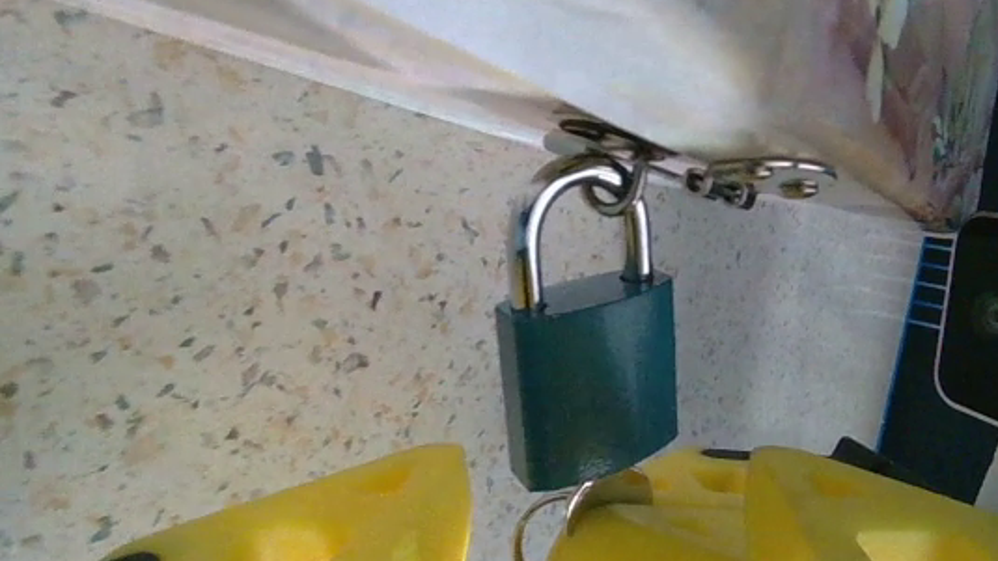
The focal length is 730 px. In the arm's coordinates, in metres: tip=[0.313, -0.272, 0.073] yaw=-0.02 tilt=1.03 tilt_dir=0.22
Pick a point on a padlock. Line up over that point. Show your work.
Padlock: pixel (586, 347)
Going straight down, the gripper lands at: (306, 365)
Offset right in the image ≈ 0.003 m
Offset up in the image ≈ 0.016 m
Image right, in the arm's axes = (cos(yaw), sin(yaw)) = (cos(-0.02), sin(-0.02)) = (1.000, -0.020)
Image up, in the arm's axes = (-sin(yaw), cos(yaw)) = (0.020, 1.000)
Move = offset right × image right + offset up × image up = 0.003 × (1.000, -0.020) + 0.016 × (0.020, 1.000) = (0.003, 0.016) m
Goal = tip + move = (0.313, -0.272) + (0.003, 0.016) = (0.316, -0.256) m
Distance to move = √(0.003² + 0.016²) = 0.016 m
Lined up to begin with (within 0.02 m)? 0.016 < 0.02, so yes
